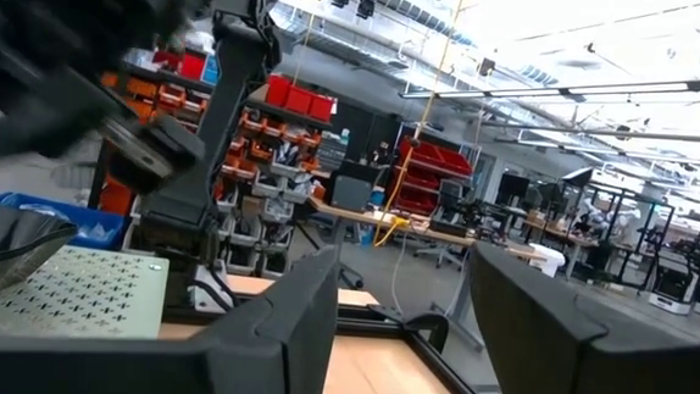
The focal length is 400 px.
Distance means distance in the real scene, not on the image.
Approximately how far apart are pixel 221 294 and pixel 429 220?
7.107ft

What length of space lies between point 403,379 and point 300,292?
1.686 ft

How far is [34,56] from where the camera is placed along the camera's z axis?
18.8cm

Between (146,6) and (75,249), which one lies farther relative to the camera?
(75,249)

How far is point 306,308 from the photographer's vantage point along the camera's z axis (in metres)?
0.069

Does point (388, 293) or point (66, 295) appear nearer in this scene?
point (66, 295)

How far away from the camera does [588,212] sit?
16.375ft

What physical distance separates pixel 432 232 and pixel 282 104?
1191mm

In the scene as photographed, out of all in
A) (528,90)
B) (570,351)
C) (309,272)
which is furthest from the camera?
(528,90)

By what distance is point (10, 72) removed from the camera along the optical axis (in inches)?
7.12

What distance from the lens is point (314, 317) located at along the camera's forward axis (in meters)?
0.075

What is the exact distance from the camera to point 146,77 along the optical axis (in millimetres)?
2166

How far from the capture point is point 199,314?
1.700 ft

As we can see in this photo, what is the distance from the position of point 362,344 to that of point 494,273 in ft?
1.786

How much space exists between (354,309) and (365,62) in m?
4.580

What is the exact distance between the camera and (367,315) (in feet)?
2.182

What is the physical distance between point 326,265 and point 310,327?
0.018m

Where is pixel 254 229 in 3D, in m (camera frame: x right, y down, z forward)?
(-0.515, 0.178, 2.143)

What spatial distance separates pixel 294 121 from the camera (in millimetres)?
2092

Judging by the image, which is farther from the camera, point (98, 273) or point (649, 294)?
point (649, 294)

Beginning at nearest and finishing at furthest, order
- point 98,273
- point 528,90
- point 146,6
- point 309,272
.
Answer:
point 309,272
point 146,6
point 98,273
point 528,90

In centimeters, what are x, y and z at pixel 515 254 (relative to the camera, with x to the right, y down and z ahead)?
(116.7, 40.5, 273.0)

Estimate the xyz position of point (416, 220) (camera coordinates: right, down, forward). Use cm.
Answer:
(43.4, 15.1, 254.8)
